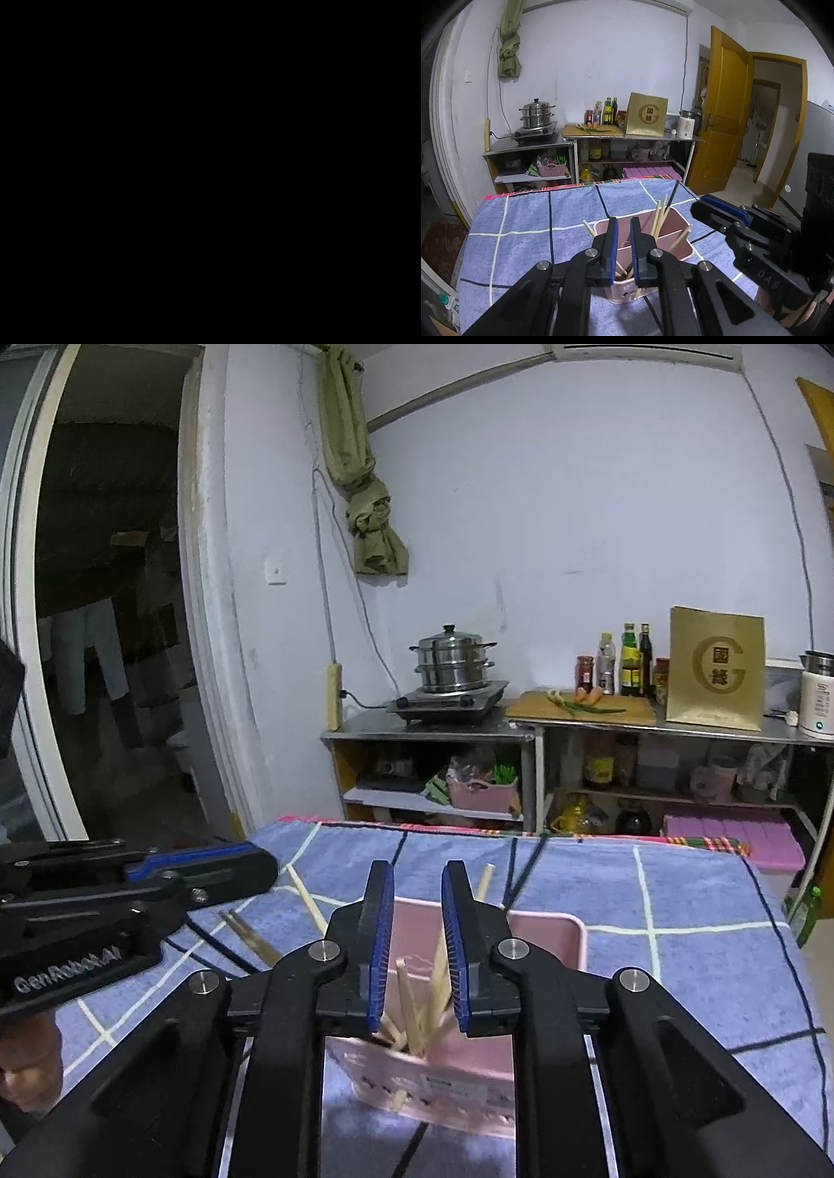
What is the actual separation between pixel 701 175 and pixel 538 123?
166.0 centimetres

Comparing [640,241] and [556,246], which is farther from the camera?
[556,246]

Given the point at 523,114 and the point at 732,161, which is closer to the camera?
the point at 523,114

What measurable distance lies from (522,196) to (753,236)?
563 mm

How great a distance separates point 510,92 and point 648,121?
4.333 feet

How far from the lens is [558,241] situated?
33.9cm

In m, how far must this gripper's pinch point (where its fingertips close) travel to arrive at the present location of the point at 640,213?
0.136

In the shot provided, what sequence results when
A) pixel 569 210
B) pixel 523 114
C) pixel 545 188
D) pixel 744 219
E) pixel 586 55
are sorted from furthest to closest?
pixel 586 55, pixel 523 114, pixel 545 188, pixel 569 210, pixel 744 219

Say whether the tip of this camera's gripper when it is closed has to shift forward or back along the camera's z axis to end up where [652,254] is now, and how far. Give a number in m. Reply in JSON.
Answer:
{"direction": "back", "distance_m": 0.054}

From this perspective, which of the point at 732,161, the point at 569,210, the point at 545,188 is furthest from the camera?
the point at 732,161

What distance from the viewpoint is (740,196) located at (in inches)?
74.25

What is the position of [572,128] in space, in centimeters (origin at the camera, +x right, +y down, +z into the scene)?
(-42.4, -41.5, 115.8)

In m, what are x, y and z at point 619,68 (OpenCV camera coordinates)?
(-0.055, -1.056, 1.220)

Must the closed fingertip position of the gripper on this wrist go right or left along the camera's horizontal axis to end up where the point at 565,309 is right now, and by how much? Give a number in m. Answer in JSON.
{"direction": "left", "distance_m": 0.023}

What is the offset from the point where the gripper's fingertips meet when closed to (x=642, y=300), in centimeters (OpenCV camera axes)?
(3.1, 19.3, 10.8)

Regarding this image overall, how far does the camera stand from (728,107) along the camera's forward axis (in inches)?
50.69

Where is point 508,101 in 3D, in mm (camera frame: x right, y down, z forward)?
(-1118, -751, 1056)

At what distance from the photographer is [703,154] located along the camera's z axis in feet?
4.844

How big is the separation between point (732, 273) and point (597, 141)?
1.382 meters

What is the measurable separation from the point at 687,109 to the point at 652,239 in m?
1.865

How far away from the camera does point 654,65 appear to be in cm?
126.0

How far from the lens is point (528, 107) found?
0.920 meters

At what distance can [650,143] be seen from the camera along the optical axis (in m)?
1.592

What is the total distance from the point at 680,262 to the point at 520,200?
0.510 metres

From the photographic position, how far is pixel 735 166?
288.4 cm

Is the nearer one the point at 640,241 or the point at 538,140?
the point at 640,241

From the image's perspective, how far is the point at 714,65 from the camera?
1.003 metres
